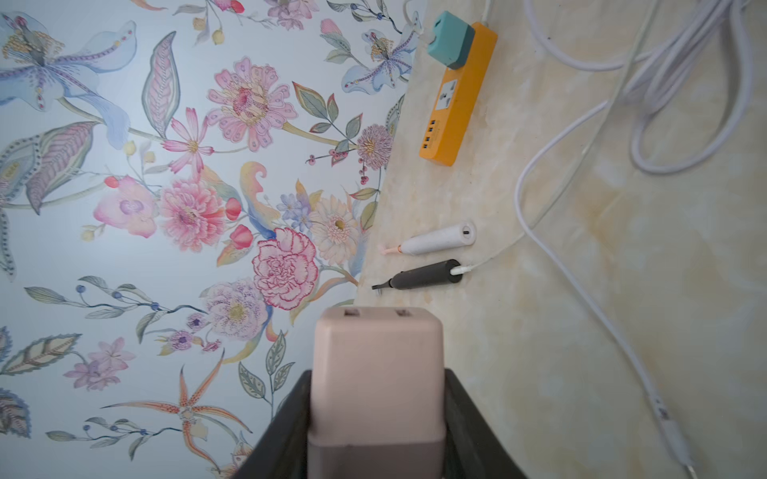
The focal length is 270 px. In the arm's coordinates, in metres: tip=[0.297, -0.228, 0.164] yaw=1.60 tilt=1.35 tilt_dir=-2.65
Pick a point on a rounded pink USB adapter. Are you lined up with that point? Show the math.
Rounded pink USB adapter: at (375, 373)
Spot straight below the gripper: (625, 399)
Offset right in the image ≈ 0.020 m (as if seen from straight overhead; perspective puts the point's pixel left of the landing spot)
Offset up in the image ≈ 0.000 m
Image right, in the arm's axes = (cos(yaw), sin(yaw)) = (cos(1.60), sin(1.60)) = (-0.029, 1.000)
Image up, in the arm's axes = (-sin(yaw), cos(yaw)) = (-1.000, -0.029)
Move = offset right * image right + offset up * image up = 0.020 * (-0.029, 1.000) + 0.000 * (-1.000, -0.029) = (-0.001, 0.020) m
New position = tip + move = (0.297, -0.228) + (-0.001, 0.020) = (0.296, -0.208) m
Length of the move = sqrt((-0.001)^2 + 0.020^2) = 0.02002 m
Lined up (within 0.02 m)? 0.02002 >= 0.02, so no
